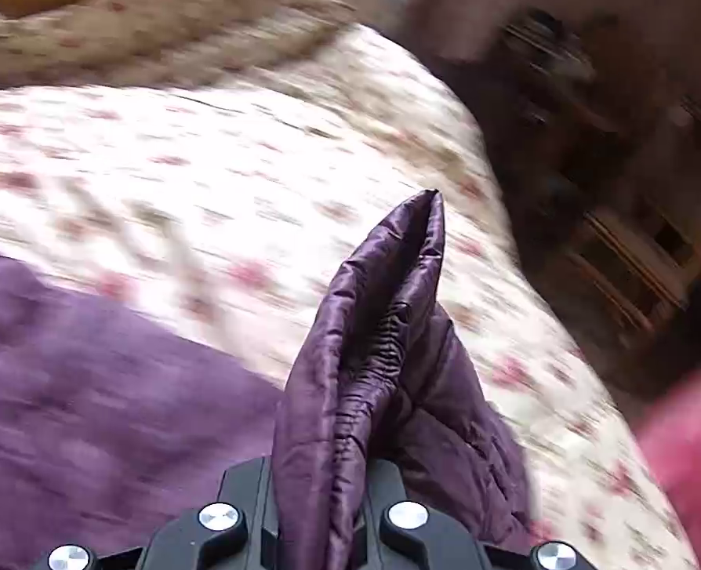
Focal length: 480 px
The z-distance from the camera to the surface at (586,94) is 136.9 centimetres.
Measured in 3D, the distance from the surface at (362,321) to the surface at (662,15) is 247.3 centimetres.
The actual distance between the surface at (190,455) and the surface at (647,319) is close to 131.9 centimetres.
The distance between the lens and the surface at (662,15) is 163.1 centimetres.
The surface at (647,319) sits 115.0 centimetres from the camera.
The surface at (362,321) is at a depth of 11.3 centimetres.
